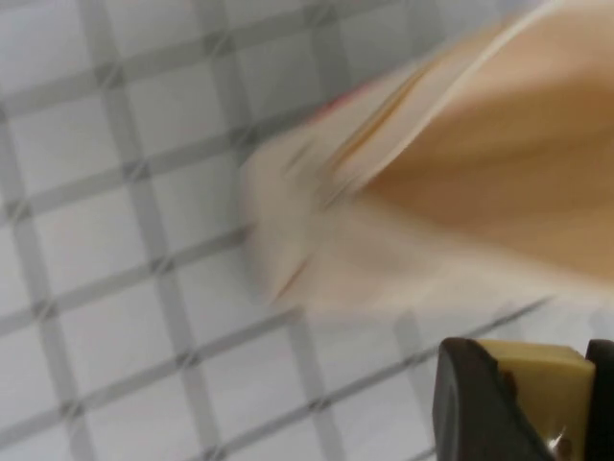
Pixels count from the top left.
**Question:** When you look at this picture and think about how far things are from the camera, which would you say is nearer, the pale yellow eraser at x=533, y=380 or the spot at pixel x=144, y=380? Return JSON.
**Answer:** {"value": "pale yellow eraser at x=533, y=380"}

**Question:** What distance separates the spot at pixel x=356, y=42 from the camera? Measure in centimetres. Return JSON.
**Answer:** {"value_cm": 28}

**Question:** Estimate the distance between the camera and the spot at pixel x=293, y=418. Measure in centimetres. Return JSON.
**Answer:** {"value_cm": 27}

